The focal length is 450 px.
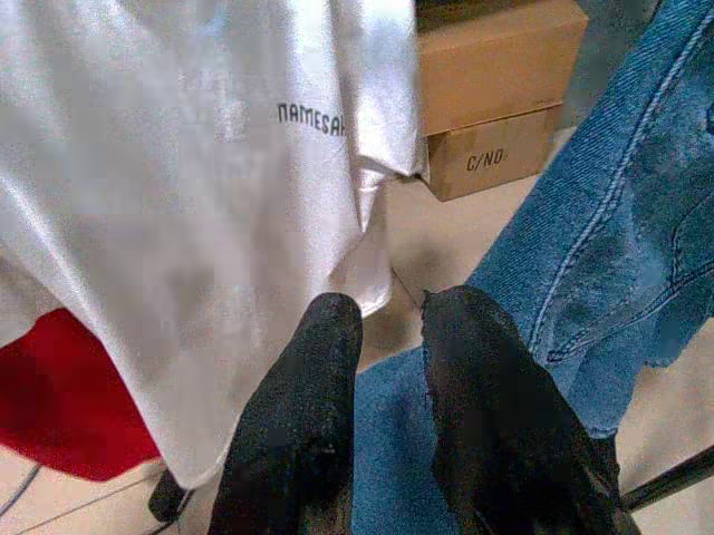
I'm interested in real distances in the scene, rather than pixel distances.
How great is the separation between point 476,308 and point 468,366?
0.019 metres

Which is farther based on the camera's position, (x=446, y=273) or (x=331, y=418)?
(x=446, y=273)

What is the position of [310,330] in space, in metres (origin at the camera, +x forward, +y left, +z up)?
(0.080, 0.008, -0.012)

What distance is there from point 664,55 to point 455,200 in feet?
3.072

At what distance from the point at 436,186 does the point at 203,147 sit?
71.4cm

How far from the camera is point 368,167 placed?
0.455 meters

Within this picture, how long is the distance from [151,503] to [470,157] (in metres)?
0.887

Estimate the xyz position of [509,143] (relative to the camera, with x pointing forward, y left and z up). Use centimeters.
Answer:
(102.2, -34.9, 26.6)

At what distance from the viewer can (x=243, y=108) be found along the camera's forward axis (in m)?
0.375

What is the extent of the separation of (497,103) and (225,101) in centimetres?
72.7

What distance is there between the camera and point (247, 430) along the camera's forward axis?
6.3cm

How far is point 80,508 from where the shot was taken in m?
0.687

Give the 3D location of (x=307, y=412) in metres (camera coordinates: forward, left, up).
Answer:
(0.062, 0.007, -0.021)

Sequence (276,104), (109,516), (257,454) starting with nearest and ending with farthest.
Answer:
(257,454) < (276,104) < (109,516)

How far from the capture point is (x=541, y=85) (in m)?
0.944

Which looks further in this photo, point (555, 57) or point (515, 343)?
point (555, 57)

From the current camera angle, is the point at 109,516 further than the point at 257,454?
Yes

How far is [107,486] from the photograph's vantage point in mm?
701

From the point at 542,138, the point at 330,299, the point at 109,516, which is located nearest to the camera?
the point at 330,299

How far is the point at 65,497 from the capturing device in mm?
697

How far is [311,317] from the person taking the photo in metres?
0.088

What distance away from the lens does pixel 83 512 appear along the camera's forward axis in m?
0.683

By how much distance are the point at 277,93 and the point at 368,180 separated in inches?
5.08
